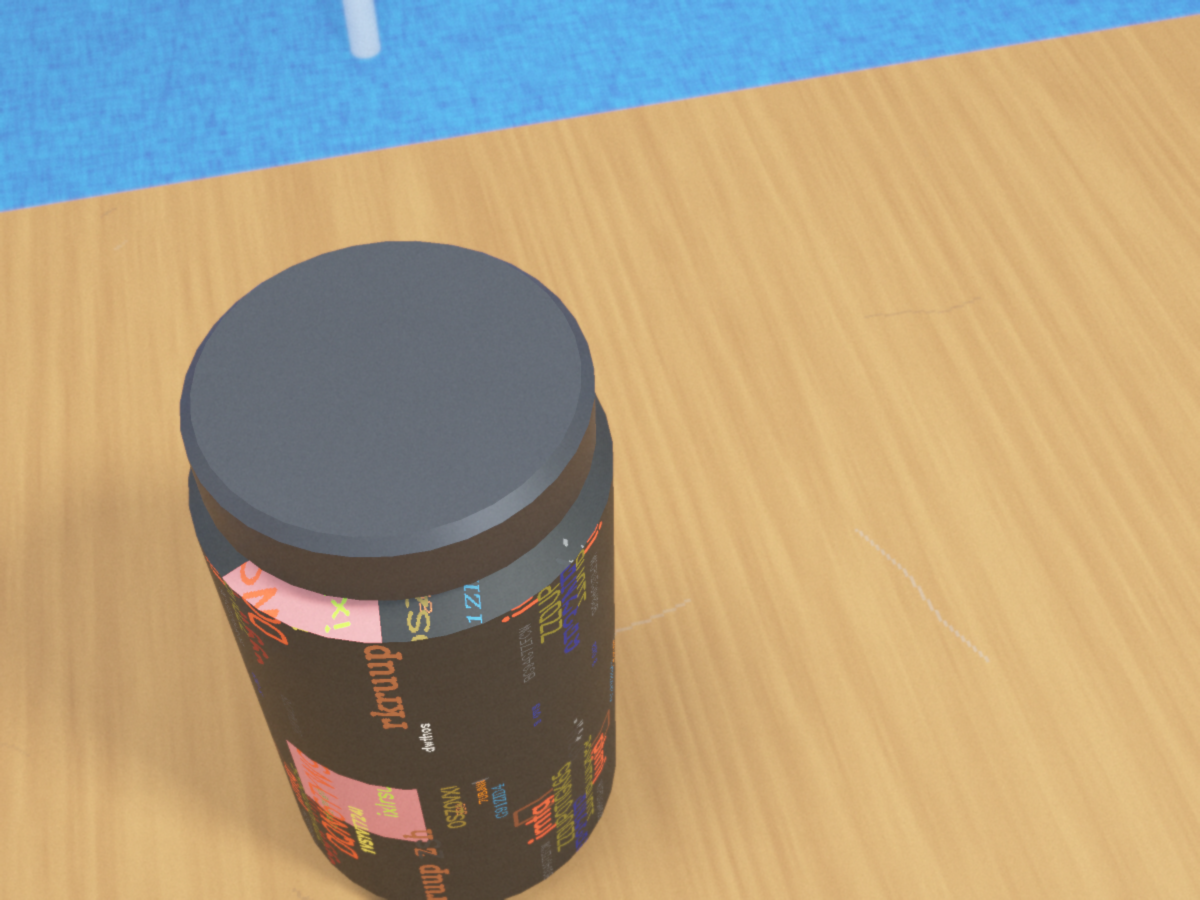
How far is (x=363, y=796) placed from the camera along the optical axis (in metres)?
0.268

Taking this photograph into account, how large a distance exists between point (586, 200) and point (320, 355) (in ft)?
0.708

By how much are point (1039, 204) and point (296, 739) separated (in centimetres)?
27.1

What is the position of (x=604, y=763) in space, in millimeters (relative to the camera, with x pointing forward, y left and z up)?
(301, -1, -61)

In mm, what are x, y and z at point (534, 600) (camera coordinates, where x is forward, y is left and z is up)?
(230, 10, -22)

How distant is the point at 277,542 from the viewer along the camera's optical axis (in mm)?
214

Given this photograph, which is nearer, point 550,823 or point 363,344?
point 363,344

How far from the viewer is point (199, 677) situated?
1.126 feet

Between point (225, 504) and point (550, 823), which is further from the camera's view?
point (550, 823)

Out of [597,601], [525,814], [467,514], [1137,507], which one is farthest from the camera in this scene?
[1137,507]

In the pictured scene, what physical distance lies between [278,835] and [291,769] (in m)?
0.044

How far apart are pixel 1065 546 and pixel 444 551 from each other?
0.648 feet

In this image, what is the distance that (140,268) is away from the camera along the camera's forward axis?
0.423 m

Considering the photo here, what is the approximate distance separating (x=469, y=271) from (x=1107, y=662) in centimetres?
18.2

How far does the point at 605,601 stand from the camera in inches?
10.21

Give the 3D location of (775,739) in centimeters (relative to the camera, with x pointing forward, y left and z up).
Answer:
(33.2, -3.8, -6.2)

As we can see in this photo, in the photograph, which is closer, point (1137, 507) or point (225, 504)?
point (225, 504)

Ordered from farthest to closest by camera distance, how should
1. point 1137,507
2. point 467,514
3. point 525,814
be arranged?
point 1137,507, point 525,814, point 467,514

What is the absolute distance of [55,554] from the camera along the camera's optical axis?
0.364 m

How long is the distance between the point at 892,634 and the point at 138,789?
0.167 metres

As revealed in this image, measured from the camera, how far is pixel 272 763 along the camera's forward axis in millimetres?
330

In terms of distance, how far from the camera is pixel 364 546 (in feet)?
0.695

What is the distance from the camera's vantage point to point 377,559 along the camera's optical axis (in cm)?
21.3
